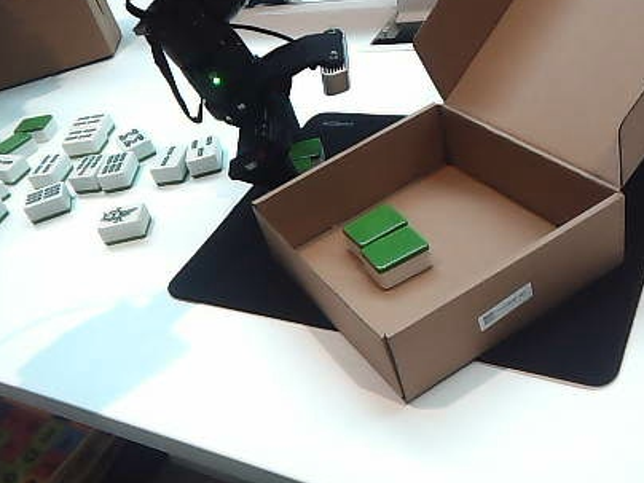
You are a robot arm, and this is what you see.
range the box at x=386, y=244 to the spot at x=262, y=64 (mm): 200
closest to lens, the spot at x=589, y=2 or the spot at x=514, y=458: spot at x=514, y=458
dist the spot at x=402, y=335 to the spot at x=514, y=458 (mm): 93
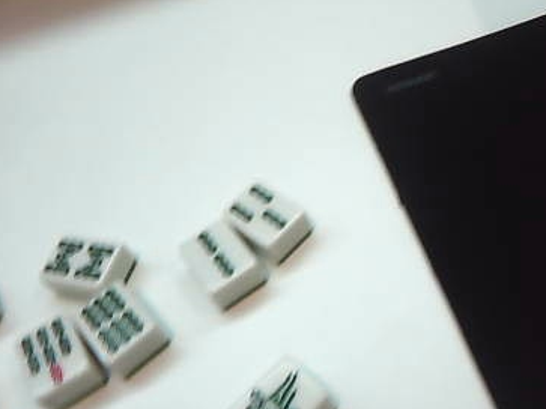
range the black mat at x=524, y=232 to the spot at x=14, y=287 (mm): 310
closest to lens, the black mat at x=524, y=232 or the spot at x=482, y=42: black mat at x=524, y=232
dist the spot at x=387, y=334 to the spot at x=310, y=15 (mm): 280
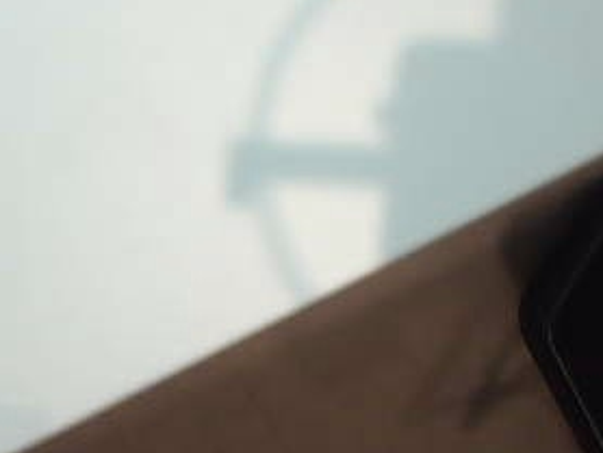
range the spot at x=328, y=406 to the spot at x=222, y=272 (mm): 589
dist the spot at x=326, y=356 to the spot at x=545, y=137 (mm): 599
